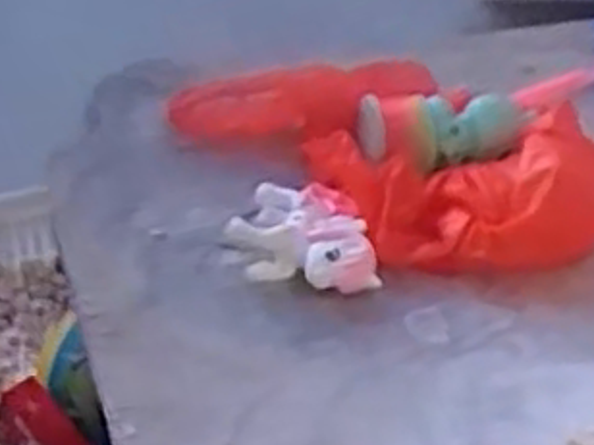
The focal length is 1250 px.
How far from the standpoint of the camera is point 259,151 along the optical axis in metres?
0.786

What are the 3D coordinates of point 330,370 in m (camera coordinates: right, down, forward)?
(0.018, 0.078, 0.653)

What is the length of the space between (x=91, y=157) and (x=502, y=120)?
0.252 metres

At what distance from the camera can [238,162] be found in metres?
0.766

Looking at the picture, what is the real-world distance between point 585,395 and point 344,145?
0.202m

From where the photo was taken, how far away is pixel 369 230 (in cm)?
69.3

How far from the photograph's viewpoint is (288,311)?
0.682m

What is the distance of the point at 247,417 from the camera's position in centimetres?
61.9

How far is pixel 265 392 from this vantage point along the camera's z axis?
63.7 cm

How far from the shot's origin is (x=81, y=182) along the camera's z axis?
748 mm

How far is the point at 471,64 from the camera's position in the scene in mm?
900

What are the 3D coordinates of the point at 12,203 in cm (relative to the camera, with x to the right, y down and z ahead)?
(-28.2, -1.9, 125.1)

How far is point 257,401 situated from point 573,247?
0.703 ft

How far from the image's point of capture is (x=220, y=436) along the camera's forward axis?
609mm

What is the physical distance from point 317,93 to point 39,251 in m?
0.593

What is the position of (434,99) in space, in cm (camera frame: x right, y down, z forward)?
(8.4, -7.5, 76.0)
